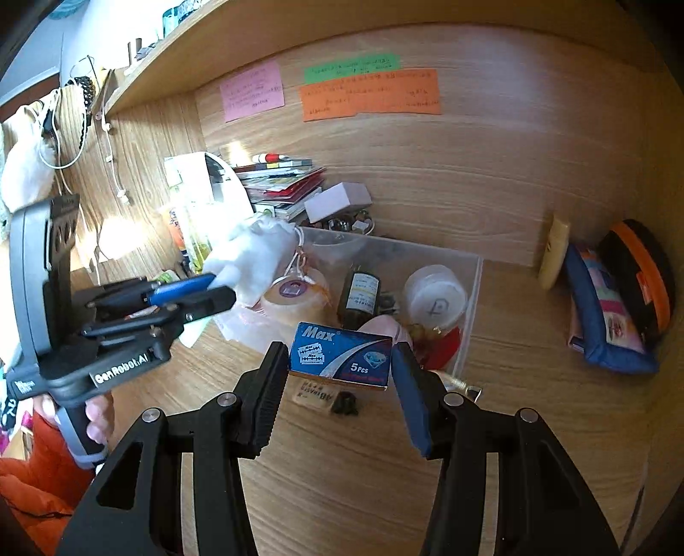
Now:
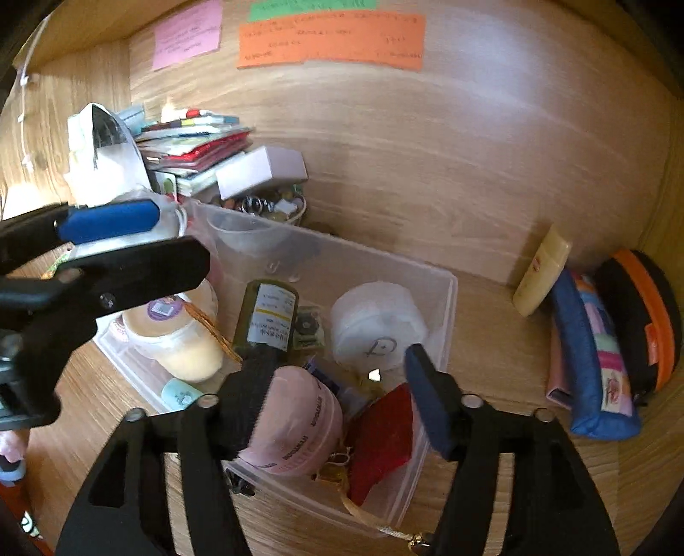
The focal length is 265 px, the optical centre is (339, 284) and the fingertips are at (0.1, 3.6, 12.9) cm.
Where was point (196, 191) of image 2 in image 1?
[291, 217]
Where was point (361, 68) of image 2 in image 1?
[398, 117]
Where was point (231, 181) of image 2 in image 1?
[318, 209]
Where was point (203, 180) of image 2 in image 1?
[296, 209]
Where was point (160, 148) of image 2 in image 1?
[259, 186]
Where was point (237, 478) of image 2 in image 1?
[345, 398]
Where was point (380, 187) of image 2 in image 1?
[424, 203]
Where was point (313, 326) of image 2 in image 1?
[391, 302]
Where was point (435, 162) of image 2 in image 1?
[462, 180]
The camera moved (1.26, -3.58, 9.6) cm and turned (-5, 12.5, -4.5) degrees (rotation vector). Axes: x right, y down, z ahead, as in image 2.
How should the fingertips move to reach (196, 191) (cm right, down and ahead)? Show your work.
In image 1: (291, 217)
Lens distortion: too large to triangulate
Depth ≈ 23.0 cm
Right of the camera ≈ -14.6 cm
Down from the camera ≈ -9.4 cm
Offset = (right, down, depth) - fingertips = (-14.6, -9.4, 23.0) - (0.1, 3.6, 12.9) = (-14.7, -13.0, 10.1) cm
Between the fingers? no
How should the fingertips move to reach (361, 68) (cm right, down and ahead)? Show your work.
In image 1: (398, 117)
Lens distortion: too large to triangulate
Depth ≈ 19.1 cm
Right of the camera ≈ 2.2 cm
Down from the camera ≈ -20.7 cm
Offset = (right, down, depth) - fingertips = (2.2, -20.7, 19.1) - (0.1, 3.6, 12.9) = (2.1, -24.3, 6.2) cm
Between the fingers? no
